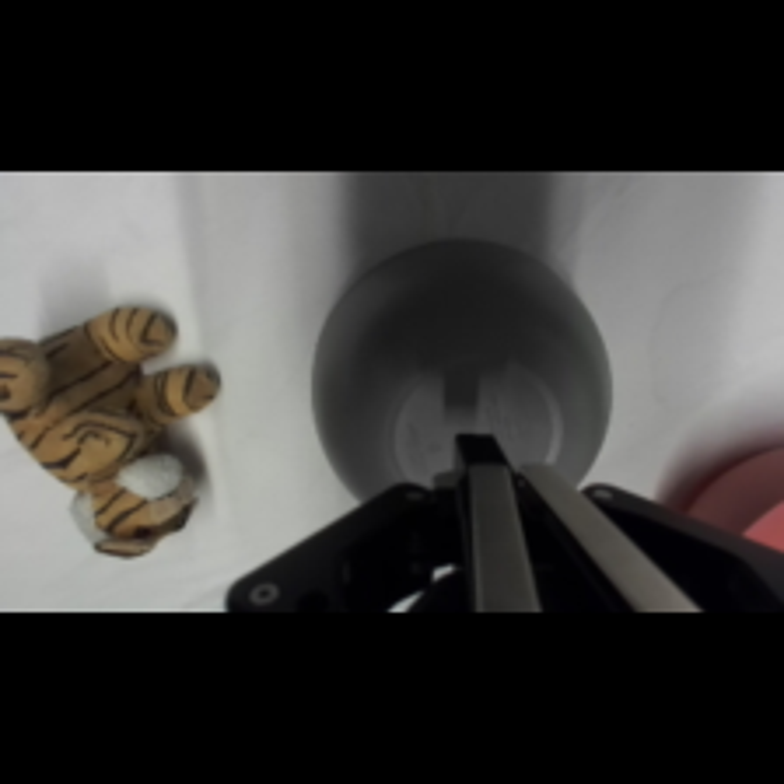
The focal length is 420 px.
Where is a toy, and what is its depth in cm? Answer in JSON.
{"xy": [78, 400], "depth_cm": 21.4}
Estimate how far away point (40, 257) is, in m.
0.233
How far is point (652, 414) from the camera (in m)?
0.271
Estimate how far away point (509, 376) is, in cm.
19.6
